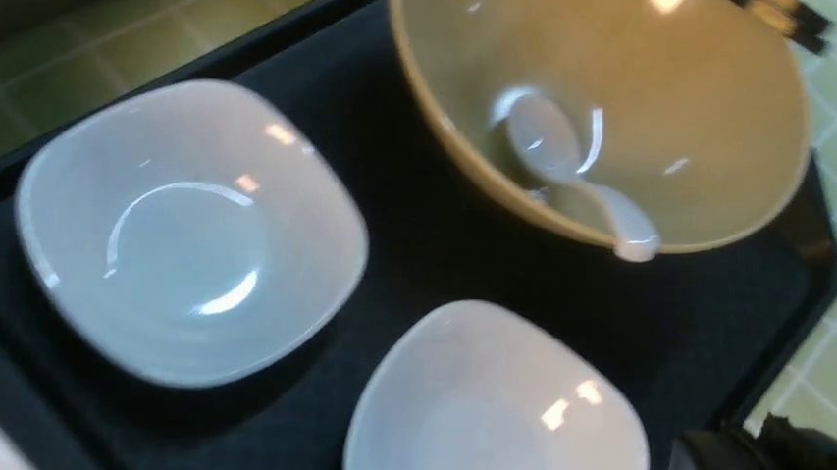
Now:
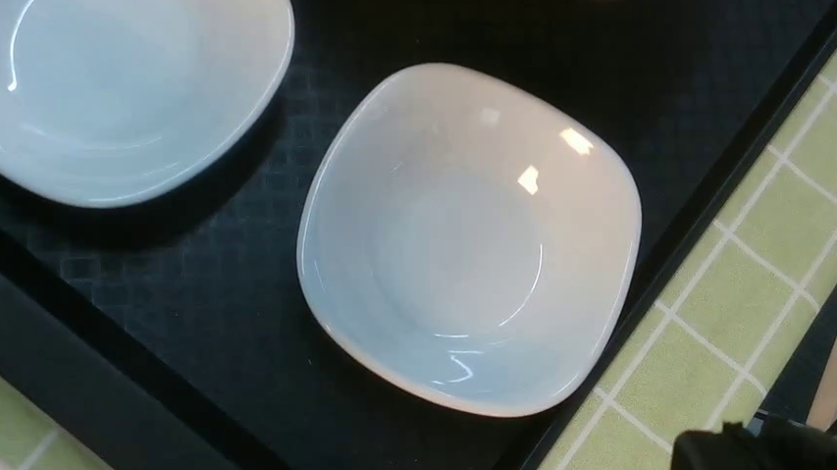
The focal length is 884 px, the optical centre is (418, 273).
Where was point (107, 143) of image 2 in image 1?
[181, 331]
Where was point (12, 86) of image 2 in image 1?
[110, 270]
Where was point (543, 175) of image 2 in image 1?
[568, 410]
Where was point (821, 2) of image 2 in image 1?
[788, 303]
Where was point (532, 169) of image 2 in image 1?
[560, 403]
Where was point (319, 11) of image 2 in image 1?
[377, 246]
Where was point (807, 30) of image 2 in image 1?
[777, 324]
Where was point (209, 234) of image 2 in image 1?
[257, 427]
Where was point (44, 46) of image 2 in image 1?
[141, 240]
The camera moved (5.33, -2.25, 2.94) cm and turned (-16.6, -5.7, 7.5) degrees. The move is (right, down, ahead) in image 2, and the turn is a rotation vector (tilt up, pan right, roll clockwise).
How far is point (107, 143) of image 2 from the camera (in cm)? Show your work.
Match in image 1: (181, 331)
Lens distortion: small
Without the rotation = (181, 331) rotated by (16.6, 5.7, -7.5) degrees = (263, 99)
Shift in x = 263 - 107 = 156 px
Pixels from centre = 263 - 418 = -155 px
Depth = (focal length * move right - pixels from centre * move ahead) / shift = (884 * 5.33 - (-155) * 2.94) / 156 = (4711.72 - (-455.7)) / 156 = 5167.42 / 156 = 33.1 cm
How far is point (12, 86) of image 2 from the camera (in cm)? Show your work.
Match in image 1: (110, 270)
Lens distortion: small
Without the rotation = (110, 270) rotated by (16.6, 5.7, -7.5) degrees = (182, 47)
Shift in x = 182 - 12 = 170 px
Pixels from centre = 182 - 418 = -236 px
Depth = (focal length * move right - pixels from centre * move ahead) / shift = (884 * 5.33 - (-236) * 2.94) / 170 = (4711.72 - (-693.84)) / 170 = 5405.56 / 170 = 31.8 cm
